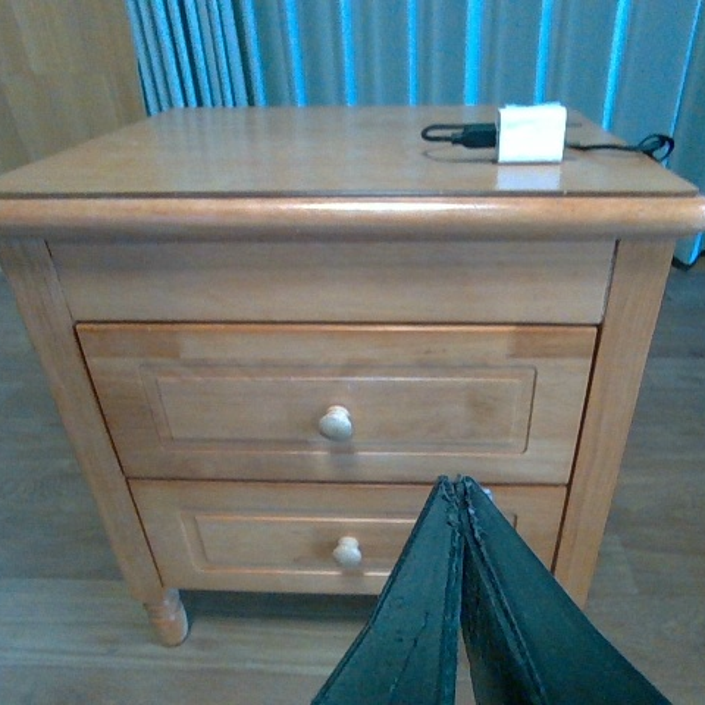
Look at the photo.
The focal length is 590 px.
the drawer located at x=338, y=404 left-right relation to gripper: left
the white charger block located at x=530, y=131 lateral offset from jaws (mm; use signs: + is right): 89
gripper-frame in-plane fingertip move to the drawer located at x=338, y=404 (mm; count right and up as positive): -50, -179
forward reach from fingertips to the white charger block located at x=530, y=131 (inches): 14.3
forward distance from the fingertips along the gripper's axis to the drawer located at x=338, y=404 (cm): 28.8
